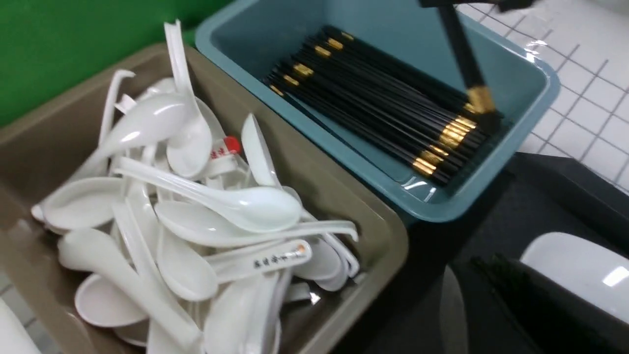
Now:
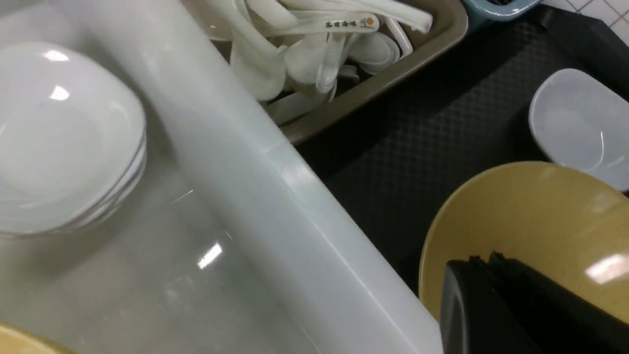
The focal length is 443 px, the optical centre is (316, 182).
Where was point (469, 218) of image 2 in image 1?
out of view
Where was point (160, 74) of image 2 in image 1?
out of view
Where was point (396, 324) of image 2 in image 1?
out of view
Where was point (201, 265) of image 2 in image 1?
out of view
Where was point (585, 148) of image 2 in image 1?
hidden
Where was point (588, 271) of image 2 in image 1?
out of view
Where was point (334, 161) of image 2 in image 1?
out of view
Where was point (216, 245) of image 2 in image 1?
out of view
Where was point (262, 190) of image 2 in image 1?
out of view
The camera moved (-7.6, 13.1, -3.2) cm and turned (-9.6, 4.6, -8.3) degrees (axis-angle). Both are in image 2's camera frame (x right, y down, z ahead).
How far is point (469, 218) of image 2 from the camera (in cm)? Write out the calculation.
Same point in image 1: out of view, so can't triangulate
Depth by eye ≈ 36.6 cm
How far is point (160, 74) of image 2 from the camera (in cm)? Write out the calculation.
Same point in image 1: out of view, so can't triangulate
Depth by eye ≈ 27.3 cm
